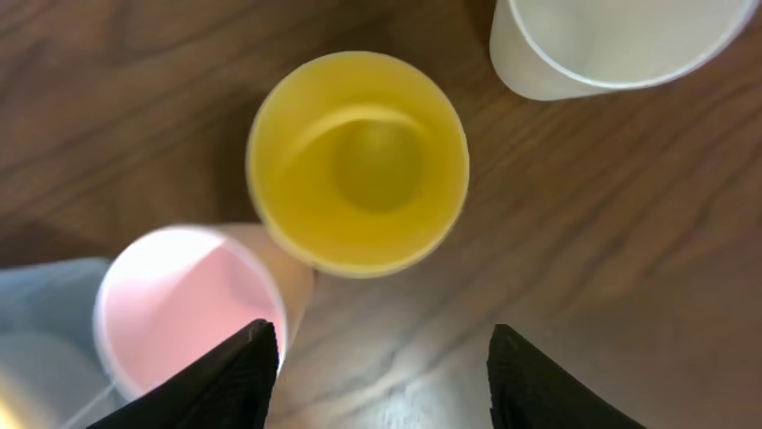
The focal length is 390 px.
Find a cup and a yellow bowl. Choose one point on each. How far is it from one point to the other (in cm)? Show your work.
Cup: pixel (575, 48), depth ≈ 19.9 cm
Yellow bowl: pixel (358, 154), depth ≈ 21.4 cm
Gap across the image ≈ 12.5 cm
Depth gap = 21.4 - 19.9 = 1.5 cm
Straight-line distance = √(gap across the image² + depth gap²) = √(12.5² + 1.5²) = 12.6 cm
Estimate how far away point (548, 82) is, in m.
0.154
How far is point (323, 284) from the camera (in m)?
0.227
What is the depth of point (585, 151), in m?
0.205
